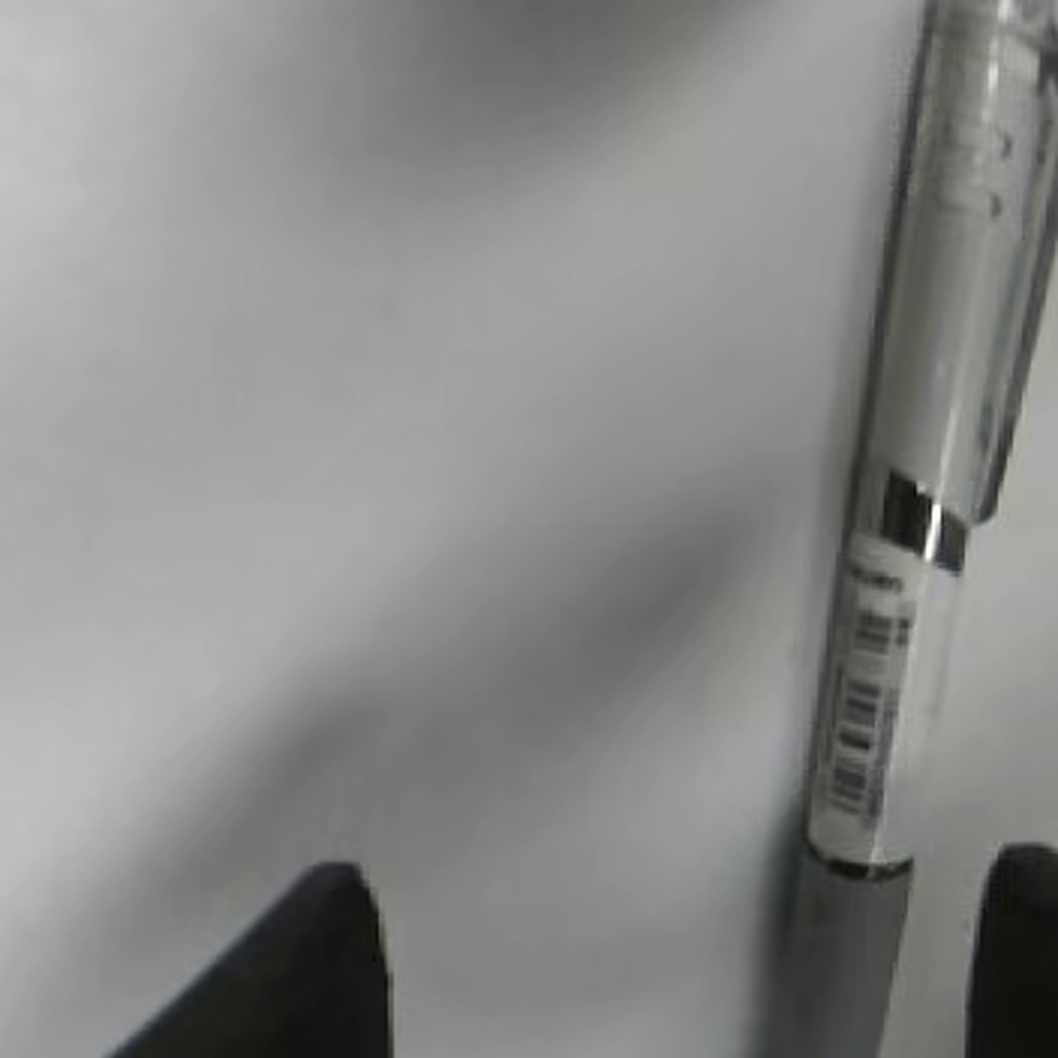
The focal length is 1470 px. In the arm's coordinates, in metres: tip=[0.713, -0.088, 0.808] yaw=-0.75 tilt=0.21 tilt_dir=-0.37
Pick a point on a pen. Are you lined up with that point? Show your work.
Pen: pixel (924, 605)
Going straight down, the gripper lands at: (626, 823)
Offset right in the image ≈ 0.028 m
Offset up in the image ≈ 0.022 m
Image right, in the arm's axes = (cos(yaw), sin(yaw)) = (cos(-0.75), sin(-0.75)) = (0.732, -0.682)
Image up, in the arm's axes = (-sin(yaw), cos(yaw)) = (0.682, 0.732)
Move = offset right * image right + offset up * image up = 0.028 * (0.732, -0.682) + 0.022 * (0.682, 0.732) = (0.036, -0.003) m
New position = tip + move = (0.713, -0.088) + (0.036, -0.003) = (0.749, -0.091) m
Length of the move = sqrt(0.036^2 + (-0.003)^2) = 0.036 m
Lined up (within 0.02 m)? 0.036 >= 0.02, so no
